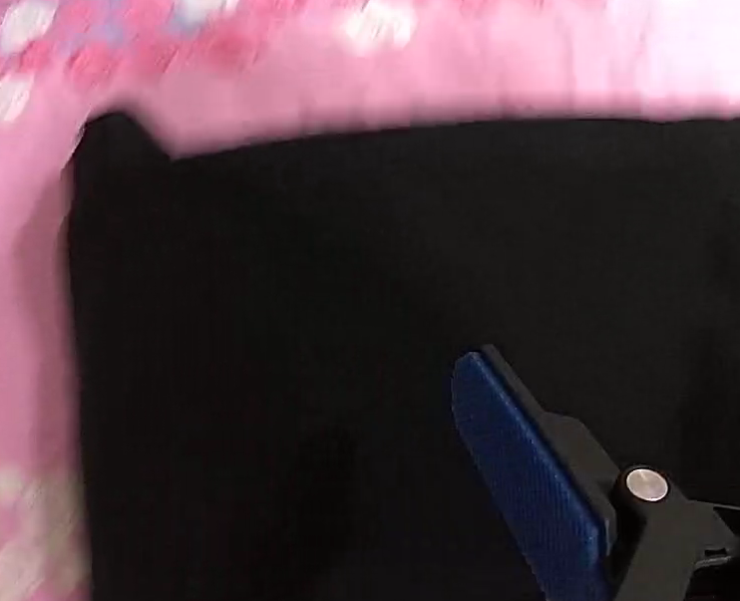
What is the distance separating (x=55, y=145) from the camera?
0.243m

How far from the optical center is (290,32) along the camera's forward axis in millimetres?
268

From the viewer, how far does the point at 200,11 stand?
10.68 inches

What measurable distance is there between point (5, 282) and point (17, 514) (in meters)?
0.096

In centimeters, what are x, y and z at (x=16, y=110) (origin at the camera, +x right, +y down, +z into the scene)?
(-16.6, -8.8, 24.8)

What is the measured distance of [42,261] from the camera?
223mm

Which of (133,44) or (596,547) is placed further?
(133,44)

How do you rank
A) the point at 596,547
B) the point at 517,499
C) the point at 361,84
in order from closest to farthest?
1. the point at 596,547
2. the point at 517,499
3. the point at 361,84

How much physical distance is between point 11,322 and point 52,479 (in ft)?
0.217

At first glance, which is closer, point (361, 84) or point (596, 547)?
point (596, 547)

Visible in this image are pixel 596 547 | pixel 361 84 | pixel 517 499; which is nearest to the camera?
pixel 596 547

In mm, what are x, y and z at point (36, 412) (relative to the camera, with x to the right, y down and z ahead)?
(-119, 46, 202)

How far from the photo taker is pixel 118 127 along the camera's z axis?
0.208 meters

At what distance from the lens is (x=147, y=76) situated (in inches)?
10.10

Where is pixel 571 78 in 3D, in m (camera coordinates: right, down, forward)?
(0.098, -0.096, 0.263)

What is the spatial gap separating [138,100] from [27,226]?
7.7cm

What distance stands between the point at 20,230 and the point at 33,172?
29 millimetres

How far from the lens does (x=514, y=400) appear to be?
10.0 cm

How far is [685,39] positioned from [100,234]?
0.295m

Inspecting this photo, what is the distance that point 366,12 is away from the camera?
0.894 ft

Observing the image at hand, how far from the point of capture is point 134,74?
257 mm

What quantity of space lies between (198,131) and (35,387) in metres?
0.126

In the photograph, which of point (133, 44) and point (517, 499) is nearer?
point (517, 499)
